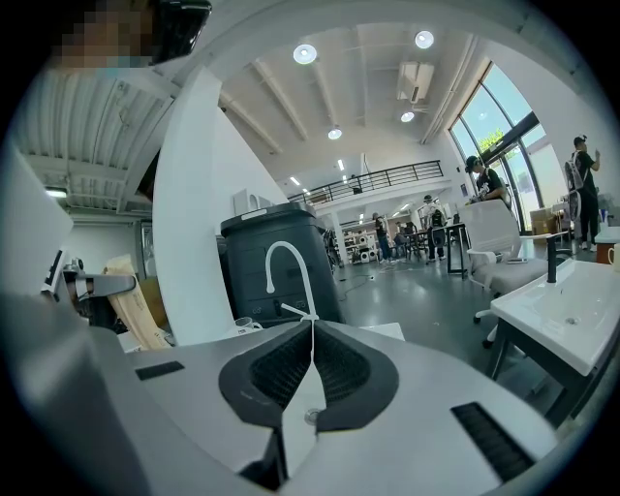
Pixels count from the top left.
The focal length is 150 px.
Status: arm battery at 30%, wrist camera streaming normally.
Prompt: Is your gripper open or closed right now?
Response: It looks open

Prompt: Between the spot at column 247, row 326 and the curved white faucet at column 305, row 278, what's closest to the camera?
Response: The curved white faucet

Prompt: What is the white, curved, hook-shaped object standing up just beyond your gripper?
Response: A faucet

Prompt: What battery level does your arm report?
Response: My arm battery is at 30%.

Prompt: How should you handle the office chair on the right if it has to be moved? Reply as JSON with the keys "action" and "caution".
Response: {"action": "push it slowly by the backrest so it rolls on its wheels", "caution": "keep it clear of the nearby sink and people"}

